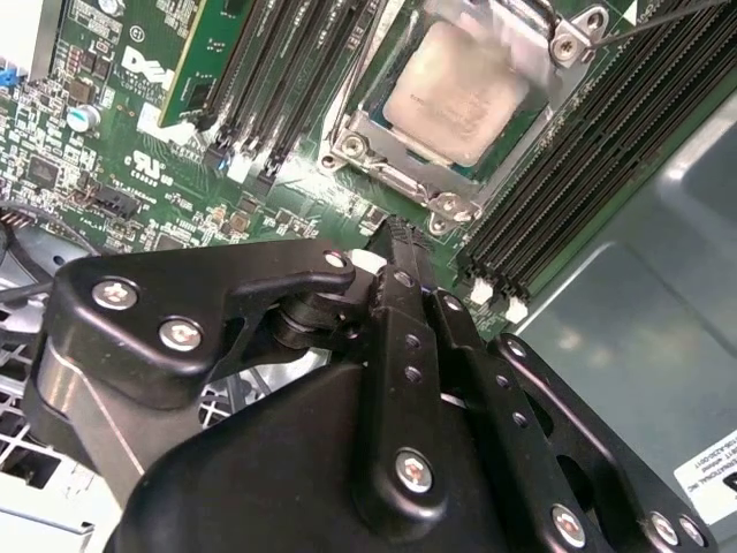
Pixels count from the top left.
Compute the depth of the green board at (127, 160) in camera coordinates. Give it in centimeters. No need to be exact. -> 19cm.
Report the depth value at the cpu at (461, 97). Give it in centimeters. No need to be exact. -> 17cm.
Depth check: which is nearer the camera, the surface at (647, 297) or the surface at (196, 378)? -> The surface at (196, 378).
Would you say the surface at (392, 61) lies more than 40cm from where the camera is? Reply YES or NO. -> NO.
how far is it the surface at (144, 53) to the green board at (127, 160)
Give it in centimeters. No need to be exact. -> 4cm.
